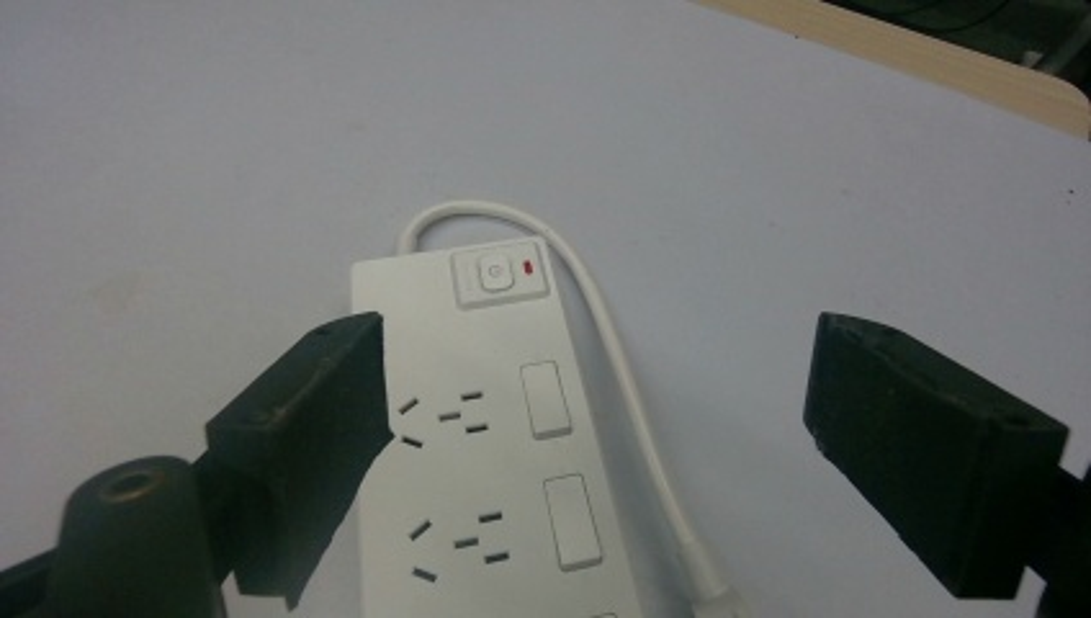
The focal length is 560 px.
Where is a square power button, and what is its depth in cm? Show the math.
Location: (497, 271)
Edges: (454, 281), (540, 268)
Size in pixels = sqrt((540 - 454)^2 + (281 - 268)^2) = 87 px
Actual size: about 3.6 cm
Distance from the camera = focal length * actual size / size in pixels = 560 * 3.6 / 87 = 23.2 cm
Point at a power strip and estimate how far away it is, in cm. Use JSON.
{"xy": [490, 531], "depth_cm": 18.4}
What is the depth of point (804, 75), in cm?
34.8
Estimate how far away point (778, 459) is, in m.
0.224
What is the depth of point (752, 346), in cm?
25.0
